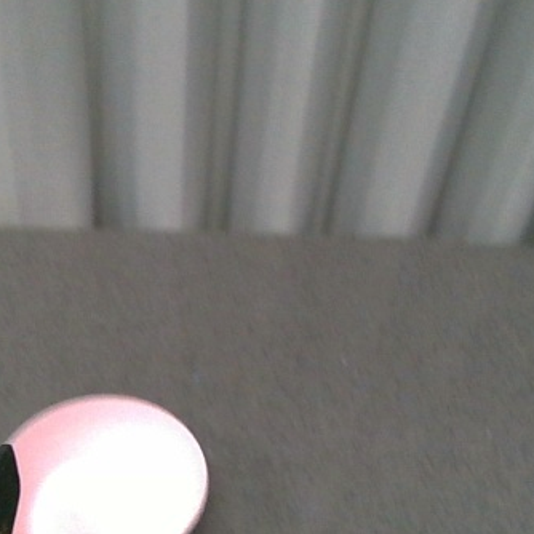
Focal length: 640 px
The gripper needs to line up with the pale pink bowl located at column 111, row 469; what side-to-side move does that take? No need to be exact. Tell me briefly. Roughly 8 cm left.
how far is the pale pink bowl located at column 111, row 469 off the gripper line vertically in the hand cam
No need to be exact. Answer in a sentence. Offset is 23 cm down.
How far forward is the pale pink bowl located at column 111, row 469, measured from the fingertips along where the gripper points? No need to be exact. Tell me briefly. Estimated 24 cm.
